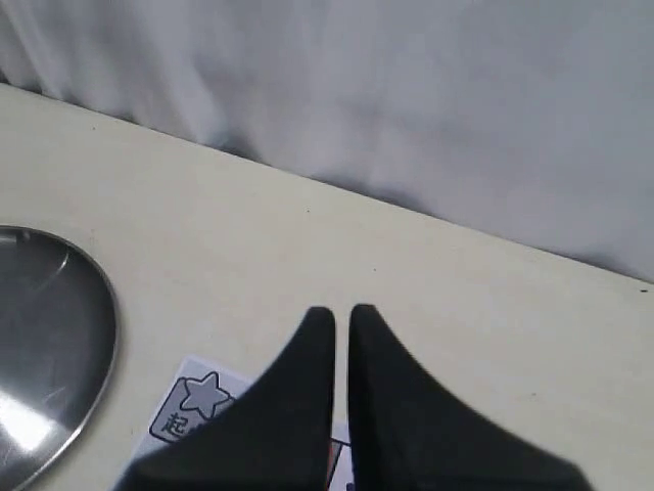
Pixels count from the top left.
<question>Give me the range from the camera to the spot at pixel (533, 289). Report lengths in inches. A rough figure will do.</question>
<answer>20 in.</answer>
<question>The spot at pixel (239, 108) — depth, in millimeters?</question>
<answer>The spot at pixel (239, 108) sits about 537 mm away.</answer>
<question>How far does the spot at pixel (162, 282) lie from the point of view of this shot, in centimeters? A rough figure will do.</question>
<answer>Maybe 48 cm.</answer>
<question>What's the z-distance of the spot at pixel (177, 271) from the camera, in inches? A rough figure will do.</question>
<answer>Somewhere near 19 in.</answer>
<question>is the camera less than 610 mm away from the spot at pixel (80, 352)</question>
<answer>yes</answer>
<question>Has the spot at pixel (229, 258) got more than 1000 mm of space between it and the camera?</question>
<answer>no</answer>
